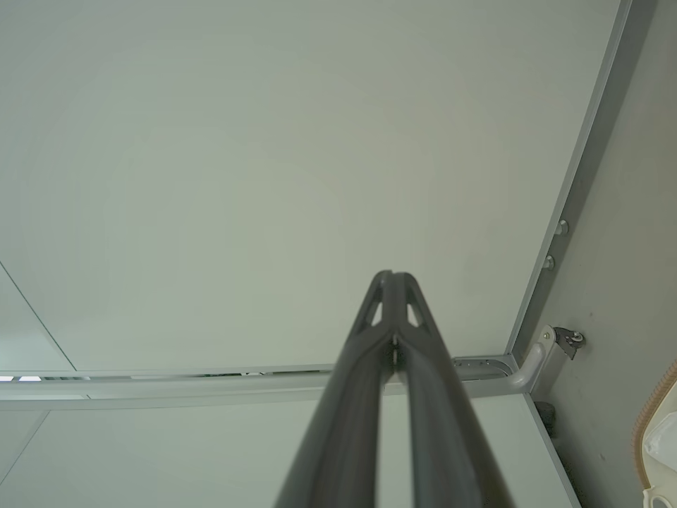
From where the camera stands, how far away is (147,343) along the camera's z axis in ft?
2.890

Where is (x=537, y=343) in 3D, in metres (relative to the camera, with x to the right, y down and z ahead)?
(0.449, 0.205, 0.732)

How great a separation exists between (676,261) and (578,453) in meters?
0.503

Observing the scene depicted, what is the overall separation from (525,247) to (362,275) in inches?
14.62

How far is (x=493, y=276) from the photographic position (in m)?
0.774

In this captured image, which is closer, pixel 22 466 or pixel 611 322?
pixel 611 322

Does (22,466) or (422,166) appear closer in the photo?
(422,166)

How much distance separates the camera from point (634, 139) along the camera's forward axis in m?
0.538

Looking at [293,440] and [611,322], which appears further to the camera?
[293,440]

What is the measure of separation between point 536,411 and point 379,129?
72.6cm

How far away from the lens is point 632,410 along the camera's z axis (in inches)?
21.57

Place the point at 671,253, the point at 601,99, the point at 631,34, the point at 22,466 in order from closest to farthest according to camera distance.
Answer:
the point at 671,253 → the point at 631,34 → the point at 601,99 → the point at 22,466

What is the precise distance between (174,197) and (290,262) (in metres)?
0.246

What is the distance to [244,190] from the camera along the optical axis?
2.176 ft

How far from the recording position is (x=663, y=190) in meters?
0.482

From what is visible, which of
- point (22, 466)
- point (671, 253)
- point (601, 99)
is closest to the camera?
point (671, 253)

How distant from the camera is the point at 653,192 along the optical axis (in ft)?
1.643

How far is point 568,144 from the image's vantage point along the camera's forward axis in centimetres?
59.6

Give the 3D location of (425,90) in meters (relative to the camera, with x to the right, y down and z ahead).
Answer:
(0.146, -0.274, 0.564)

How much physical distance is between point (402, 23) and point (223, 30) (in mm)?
265

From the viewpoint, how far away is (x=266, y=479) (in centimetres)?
69.4

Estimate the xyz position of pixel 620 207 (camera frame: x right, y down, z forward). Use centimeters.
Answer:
(52.2, -8.6, 57.6)

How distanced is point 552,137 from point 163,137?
2.248ft
